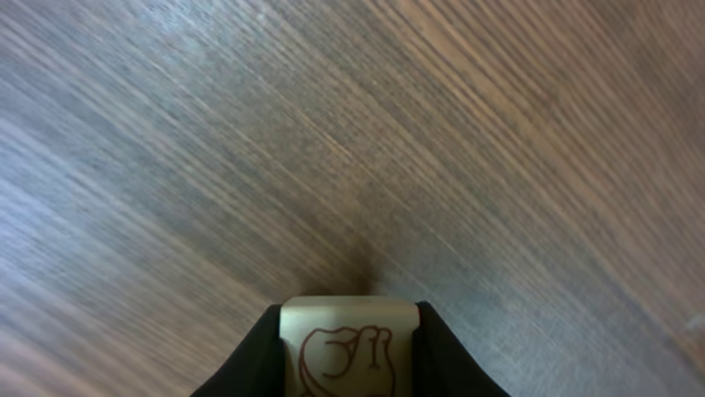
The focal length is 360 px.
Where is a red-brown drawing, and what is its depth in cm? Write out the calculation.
Location: (348, 371)
Edge pixels: (299, 361), (390, 361)
Size in the image = 390 - 299 = 91 px
Actual size: about 2.0 cm
Distance = focal length * actual size / size in the image = 360 * 2.0 / 91 = 7.9 cm
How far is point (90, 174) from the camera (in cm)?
9.6
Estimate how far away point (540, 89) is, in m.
0.112
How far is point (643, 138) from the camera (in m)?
0.120
